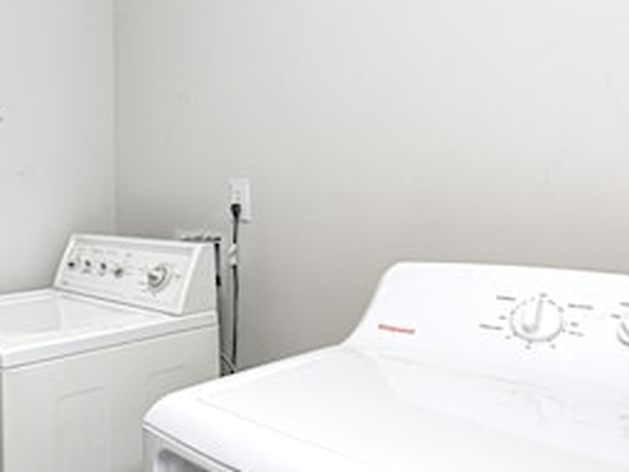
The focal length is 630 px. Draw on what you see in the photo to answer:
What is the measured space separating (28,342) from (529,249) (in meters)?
0.99

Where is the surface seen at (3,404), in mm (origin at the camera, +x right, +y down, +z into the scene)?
(-608, 333, 1137)

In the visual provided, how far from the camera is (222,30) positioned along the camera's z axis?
5.81ft

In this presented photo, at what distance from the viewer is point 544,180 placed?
1.32m

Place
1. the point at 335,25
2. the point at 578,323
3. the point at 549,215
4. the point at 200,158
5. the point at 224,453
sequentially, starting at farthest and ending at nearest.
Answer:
the point at 200,158 → the point at 335,25 → the point at 549,215 → the point at 578,323 → the point at 224,453

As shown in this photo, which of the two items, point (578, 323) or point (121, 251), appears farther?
point (121, 251)

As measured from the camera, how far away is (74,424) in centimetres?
127

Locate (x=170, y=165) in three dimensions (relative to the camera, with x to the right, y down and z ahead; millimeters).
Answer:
(-465, -223, 1936)

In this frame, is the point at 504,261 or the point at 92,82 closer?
the point at 504,261

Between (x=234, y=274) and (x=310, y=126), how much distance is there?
47cm

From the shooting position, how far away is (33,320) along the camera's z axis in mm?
1508

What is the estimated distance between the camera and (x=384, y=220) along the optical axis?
4.94ft

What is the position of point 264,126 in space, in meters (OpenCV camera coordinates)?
(-0.15, -0.30, 1.70)

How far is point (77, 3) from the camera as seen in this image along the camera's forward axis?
198cm

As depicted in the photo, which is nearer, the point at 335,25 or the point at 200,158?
the point at 335,25

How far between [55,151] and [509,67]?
53.3 inches

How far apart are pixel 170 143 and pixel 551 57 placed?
108 centimetres

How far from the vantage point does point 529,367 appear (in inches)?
41.3

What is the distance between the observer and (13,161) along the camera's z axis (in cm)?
182

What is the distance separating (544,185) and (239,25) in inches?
34.8

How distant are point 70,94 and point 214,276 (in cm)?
87

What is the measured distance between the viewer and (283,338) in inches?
67.1

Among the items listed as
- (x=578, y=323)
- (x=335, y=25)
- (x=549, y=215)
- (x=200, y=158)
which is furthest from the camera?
(x=200, y=158)
